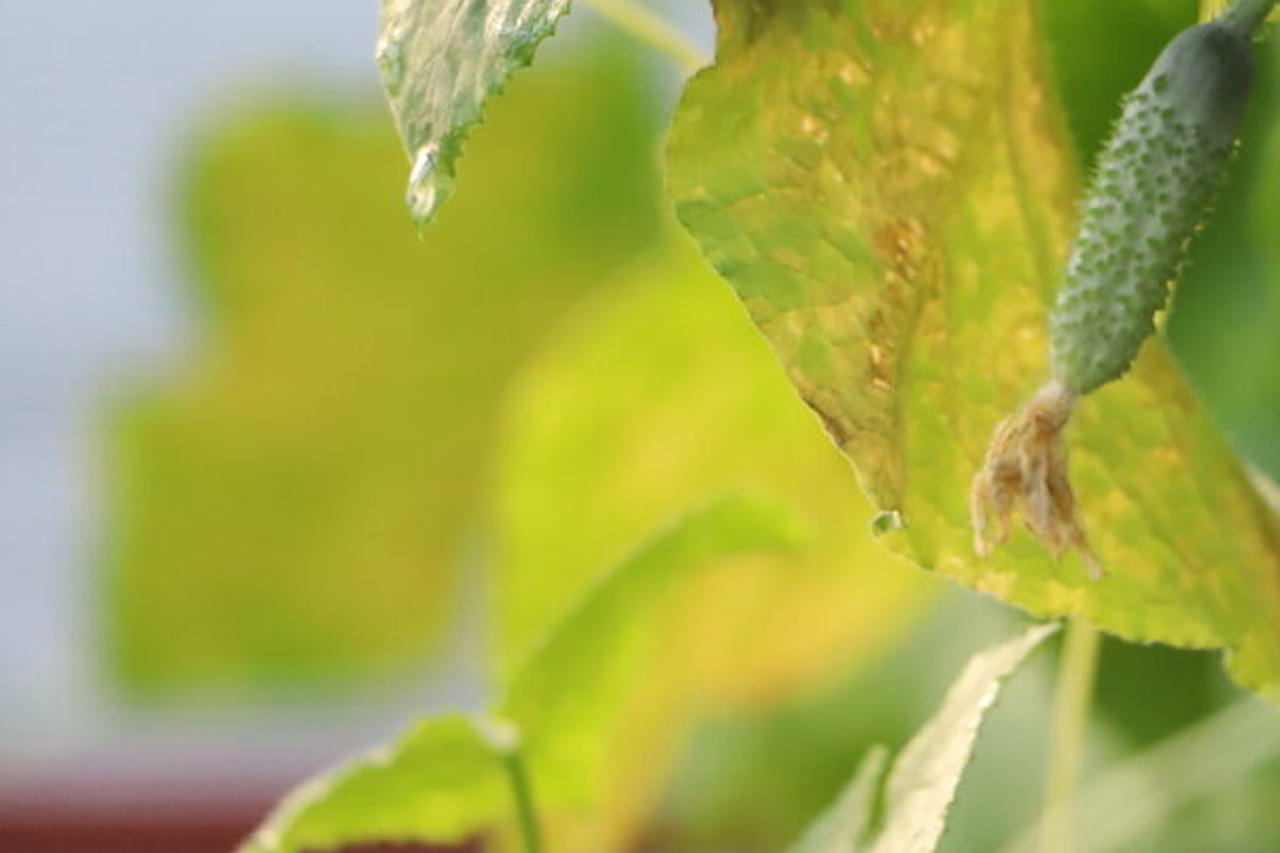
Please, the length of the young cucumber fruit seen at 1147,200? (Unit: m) 0.041 meters
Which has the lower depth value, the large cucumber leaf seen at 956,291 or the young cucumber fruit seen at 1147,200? The young cucumber fruit
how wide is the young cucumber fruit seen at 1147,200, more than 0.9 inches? No
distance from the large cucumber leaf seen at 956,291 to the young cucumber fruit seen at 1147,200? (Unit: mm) 70 millimeters
